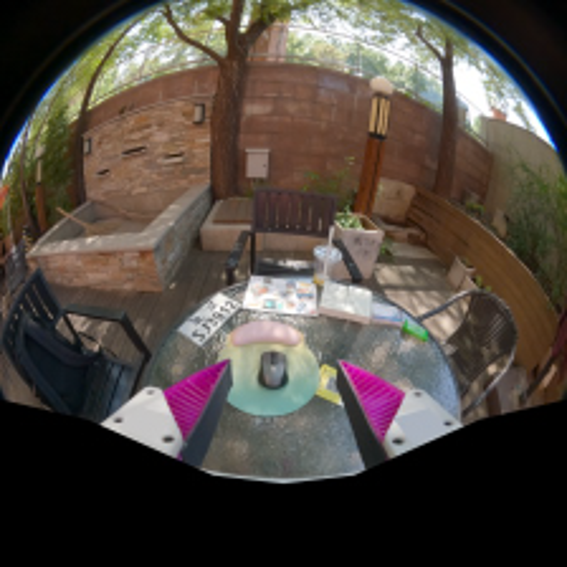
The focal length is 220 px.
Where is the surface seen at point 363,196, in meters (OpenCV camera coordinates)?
(0.831, -0.907, 2.094)

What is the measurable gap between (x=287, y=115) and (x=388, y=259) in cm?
245.2

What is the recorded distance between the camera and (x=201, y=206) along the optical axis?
2.50m

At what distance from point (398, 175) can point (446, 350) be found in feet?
10.75

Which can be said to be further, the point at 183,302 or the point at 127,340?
the point at 183,302

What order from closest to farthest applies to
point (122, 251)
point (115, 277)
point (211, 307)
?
point (211, 307) → point (122, 251) → point (115, 277)

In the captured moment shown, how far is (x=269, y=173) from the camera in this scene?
10.090 feet

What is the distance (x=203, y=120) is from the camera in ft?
7.18

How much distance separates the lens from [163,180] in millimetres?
2712

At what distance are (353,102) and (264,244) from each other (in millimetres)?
2629

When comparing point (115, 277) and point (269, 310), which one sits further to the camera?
point (115, 277)

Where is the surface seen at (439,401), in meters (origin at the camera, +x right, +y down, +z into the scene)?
(0.388, 0.296, 0.383)

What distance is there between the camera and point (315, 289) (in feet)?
2.27

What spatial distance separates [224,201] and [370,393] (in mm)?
3078

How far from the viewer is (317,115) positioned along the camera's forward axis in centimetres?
252.2

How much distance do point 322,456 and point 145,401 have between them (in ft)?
1.22

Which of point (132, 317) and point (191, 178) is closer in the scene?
point (132, 317)

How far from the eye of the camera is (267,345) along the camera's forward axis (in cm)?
50.5

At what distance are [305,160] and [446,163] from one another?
89.97 inches

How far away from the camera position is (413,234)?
2.90 m

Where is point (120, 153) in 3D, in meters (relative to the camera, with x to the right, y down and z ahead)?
(-2.600, -2.059, 2.258)

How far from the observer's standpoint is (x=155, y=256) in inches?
58.01

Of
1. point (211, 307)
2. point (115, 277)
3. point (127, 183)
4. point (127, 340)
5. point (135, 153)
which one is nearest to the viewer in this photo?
point (211, 307)
